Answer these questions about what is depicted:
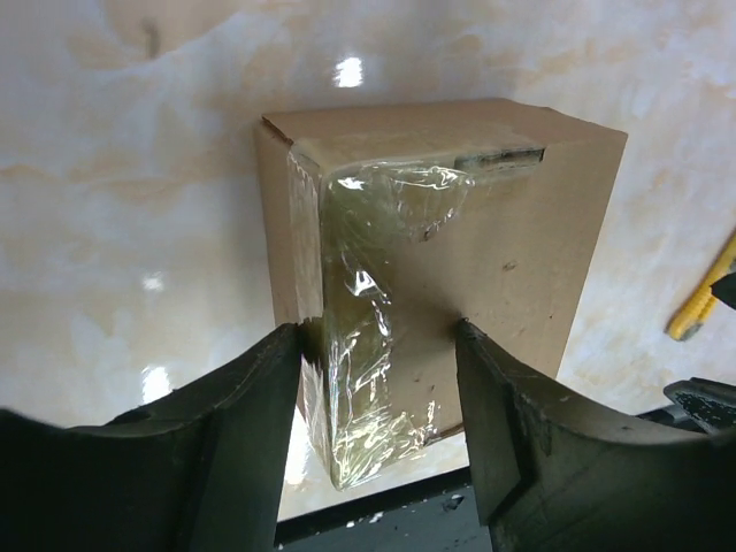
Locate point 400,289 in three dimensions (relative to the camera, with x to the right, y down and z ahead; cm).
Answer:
(0.7, 0.3, 12.5)

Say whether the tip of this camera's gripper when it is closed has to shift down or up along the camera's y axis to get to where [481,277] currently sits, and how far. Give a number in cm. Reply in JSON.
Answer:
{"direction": "up", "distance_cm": 1.9}

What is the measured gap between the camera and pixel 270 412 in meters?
0.11

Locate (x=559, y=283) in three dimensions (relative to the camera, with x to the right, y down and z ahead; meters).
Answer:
(0.065, 0.002, 0.157)

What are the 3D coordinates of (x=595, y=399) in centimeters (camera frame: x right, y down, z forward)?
(17.4, 9.7, 35.1)

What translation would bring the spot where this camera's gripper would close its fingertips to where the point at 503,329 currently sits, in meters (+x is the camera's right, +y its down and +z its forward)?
(0.044, -0.001, 0.006)

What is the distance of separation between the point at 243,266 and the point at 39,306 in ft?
0.22

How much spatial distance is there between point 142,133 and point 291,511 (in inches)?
8.31

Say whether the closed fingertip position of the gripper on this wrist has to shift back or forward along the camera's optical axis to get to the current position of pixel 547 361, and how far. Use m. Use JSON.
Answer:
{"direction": "forward", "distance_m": 0.028}

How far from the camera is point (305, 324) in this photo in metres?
0.14

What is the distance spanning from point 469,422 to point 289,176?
83mm

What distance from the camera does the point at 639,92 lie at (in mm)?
216

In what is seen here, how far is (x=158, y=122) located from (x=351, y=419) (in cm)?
10.7

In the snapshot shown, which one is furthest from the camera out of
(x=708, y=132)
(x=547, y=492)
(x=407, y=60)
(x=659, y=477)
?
(x=708, y=132)

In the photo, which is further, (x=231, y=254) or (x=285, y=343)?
(x=231, y=254)

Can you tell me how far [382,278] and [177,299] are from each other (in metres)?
0.09

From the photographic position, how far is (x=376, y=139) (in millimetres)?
122

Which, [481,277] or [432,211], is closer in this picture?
[432,211]

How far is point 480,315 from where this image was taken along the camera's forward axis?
0.479 ft

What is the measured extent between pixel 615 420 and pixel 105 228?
14.8 centimetres

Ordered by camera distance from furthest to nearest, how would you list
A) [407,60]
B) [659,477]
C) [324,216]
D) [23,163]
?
1. [407,60]
2. [23,163]
3. [324,216]
4. [659,477]

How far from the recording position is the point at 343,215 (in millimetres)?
107

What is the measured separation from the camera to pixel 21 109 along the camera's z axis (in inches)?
4.70

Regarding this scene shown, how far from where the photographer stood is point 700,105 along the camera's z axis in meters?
0.24

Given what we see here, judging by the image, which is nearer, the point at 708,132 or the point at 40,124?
the point at 40,124

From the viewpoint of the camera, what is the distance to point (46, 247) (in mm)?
137

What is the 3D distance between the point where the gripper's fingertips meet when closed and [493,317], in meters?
0.04
